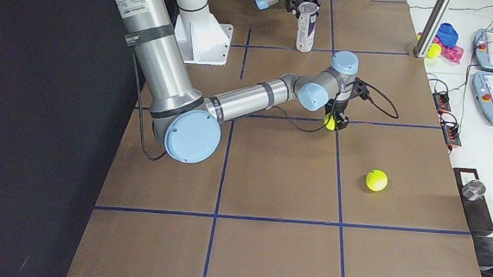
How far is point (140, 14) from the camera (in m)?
0.59
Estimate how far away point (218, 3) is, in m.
1.66
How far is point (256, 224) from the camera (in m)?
1.00
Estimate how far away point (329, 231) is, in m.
0.99
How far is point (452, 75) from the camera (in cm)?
151.3
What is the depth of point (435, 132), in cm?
120.5
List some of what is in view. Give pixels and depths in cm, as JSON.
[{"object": "blue cloth", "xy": [448, 35], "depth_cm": 164.8}, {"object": "small metal cup", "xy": [475, 190], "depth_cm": 108.3}]
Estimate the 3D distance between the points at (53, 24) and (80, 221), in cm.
65.6
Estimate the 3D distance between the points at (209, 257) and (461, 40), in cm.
159.6
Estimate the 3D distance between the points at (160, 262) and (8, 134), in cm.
51.8
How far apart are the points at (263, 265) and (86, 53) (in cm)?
88.6
